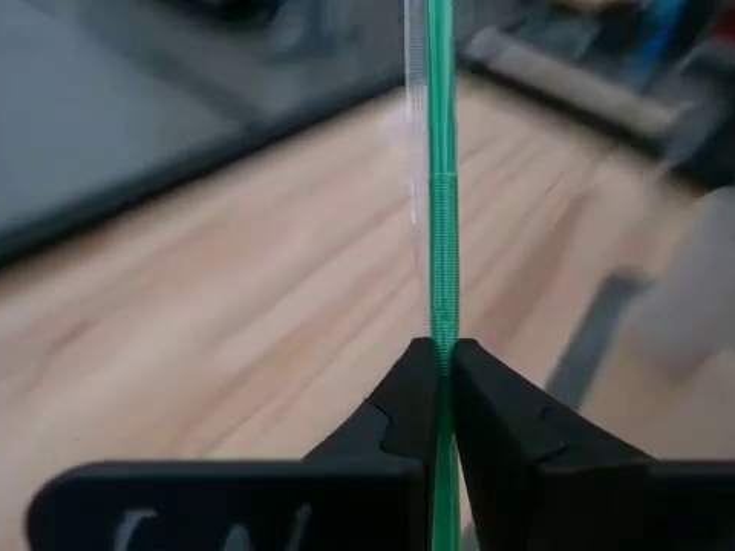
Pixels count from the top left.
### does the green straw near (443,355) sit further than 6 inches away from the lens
No.

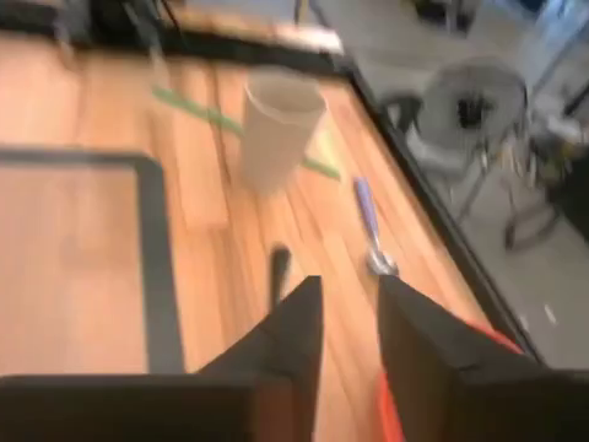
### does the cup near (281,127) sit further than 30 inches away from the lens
No.

